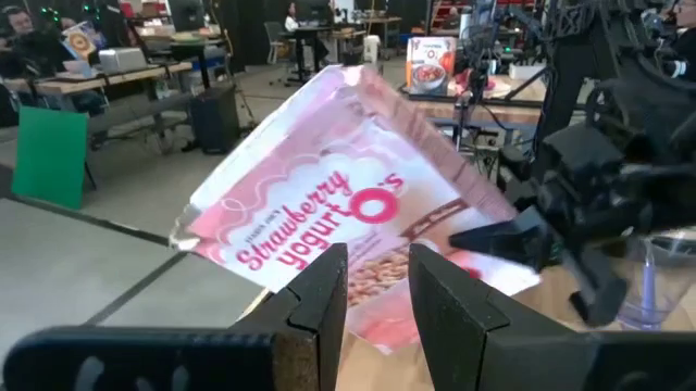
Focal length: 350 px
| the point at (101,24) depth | 3.378 metres. |
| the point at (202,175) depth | 3.241 metres. |
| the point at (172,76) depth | 3.677 metres. |
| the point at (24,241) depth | 2.304 metres. |
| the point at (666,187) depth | 0.272 metres. |
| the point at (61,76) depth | 2.890 metres. |
